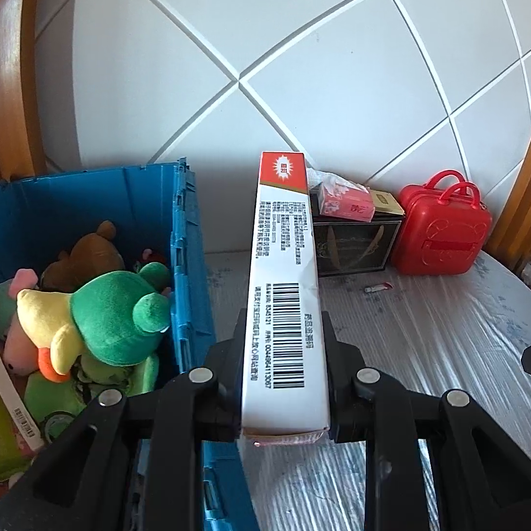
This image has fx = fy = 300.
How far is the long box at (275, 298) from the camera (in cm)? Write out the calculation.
Real span ≈ 2.3 cm
Edge pixels: (247, 298), (319, 298)
Span in pixels = 319 - 247 = 72 px
Depth = focal length × real span / span in pixels = 300 × 2.3 / 72 = 9.6 cm
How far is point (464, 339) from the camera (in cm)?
61.7
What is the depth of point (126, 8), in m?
0.383
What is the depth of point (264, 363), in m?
0.078
